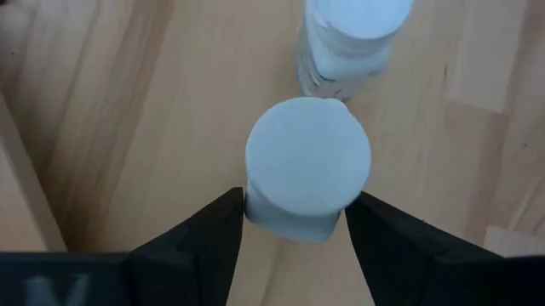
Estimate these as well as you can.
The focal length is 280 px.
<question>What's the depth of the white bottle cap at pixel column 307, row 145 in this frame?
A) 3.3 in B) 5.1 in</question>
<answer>A</answer>
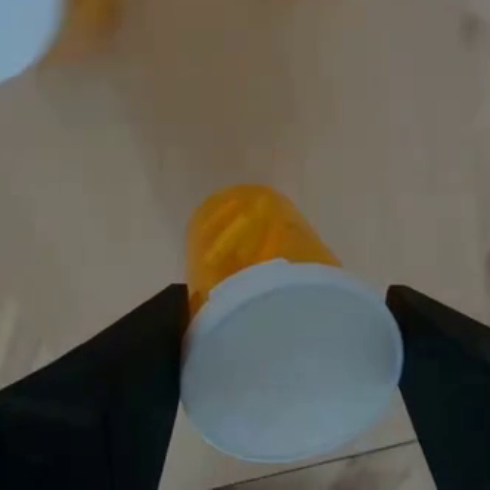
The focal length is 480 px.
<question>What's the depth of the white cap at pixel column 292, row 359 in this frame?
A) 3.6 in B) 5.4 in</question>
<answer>A</answer>
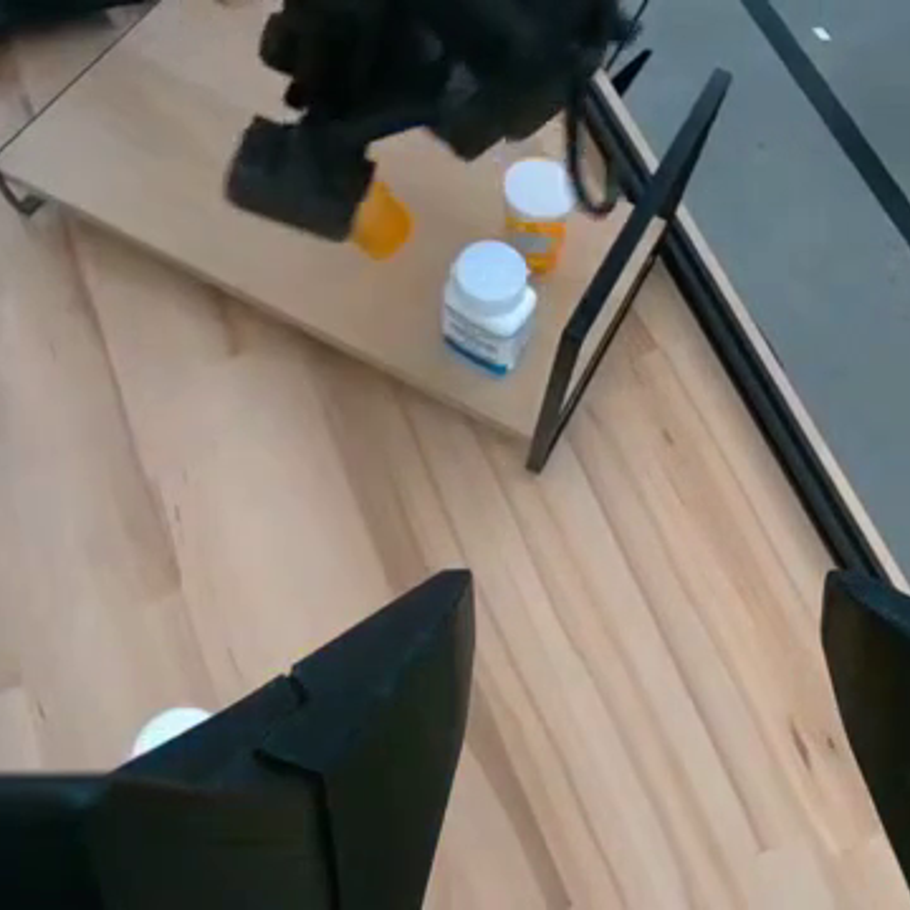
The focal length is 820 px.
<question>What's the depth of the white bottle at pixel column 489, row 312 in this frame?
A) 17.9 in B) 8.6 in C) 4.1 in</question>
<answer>A</answer>
